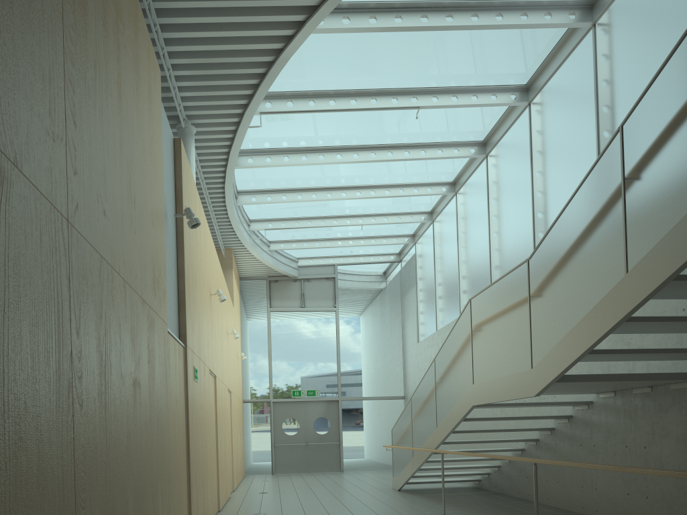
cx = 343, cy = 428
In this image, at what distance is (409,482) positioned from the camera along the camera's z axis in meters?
10.6

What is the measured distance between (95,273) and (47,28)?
96 cm

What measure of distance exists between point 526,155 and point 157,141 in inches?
244

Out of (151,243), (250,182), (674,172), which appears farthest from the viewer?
(250,182)

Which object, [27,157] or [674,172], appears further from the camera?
[674,172]

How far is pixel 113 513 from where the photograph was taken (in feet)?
9.56

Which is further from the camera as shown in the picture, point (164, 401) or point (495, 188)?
point (495, 188)

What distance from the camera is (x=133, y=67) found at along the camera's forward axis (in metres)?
3.65

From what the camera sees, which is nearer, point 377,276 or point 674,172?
point 674,172

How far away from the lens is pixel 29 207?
1.99 m

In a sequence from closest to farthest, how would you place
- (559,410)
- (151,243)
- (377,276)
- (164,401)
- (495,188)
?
(151,243), (164,401), (559,410), (495,188), (377,276)

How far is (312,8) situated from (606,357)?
14.8 ft

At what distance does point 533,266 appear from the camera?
5053 millimetres

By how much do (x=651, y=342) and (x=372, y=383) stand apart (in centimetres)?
1116

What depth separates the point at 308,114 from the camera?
8.56 m

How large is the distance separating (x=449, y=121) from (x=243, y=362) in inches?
353

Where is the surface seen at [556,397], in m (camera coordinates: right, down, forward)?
(2.93, -0.42, 7.84)

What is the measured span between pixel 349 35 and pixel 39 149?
242 inches

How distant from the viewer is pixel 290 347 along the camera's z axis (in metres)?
16.5

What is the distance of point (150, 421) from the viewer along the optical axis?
3.86m

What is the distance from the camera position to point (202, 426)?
667 cm

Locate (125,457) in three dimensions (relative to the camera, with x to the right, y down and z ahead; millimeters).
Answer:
(-1214, 165, 3167)

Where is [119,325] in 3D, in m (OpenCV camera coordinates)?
(-1.23, -0.56, 3.12)
